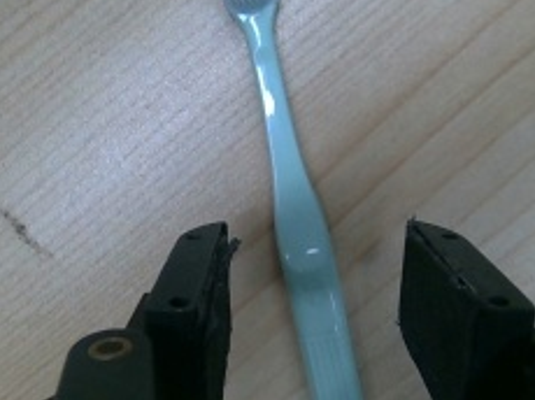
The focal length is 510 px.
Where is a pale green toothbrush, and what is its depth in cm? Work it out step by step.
Position in the image: (301, 224)
Edge pixels: (277, 240), (327, 229)
Apparent span = sqrt((327 - 277)^2 + (240 - 229)^2) = 51 px
Real span ≈ 1.2 cm
Distance from the camera = focal length * real span / apparent span = 510 * 1.2 / 51 = 12.0 cm
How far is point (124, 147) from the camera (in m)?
0.123
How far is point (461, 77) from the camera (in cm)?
11.6
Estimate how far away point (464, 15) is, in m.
0.113
